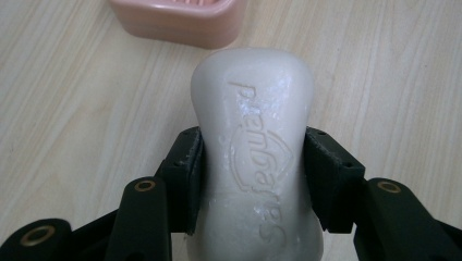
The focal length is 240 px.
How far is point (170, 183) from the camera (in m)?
0.068
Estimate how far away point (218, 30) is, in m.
0.143
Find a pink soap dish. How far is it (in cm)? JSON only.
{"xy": [197, 23], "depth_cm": 13.6}
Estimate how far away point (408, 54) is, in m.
0.160
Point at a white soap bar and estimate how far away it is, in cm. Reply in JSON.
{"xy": [252, 83], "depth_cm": 7.9}
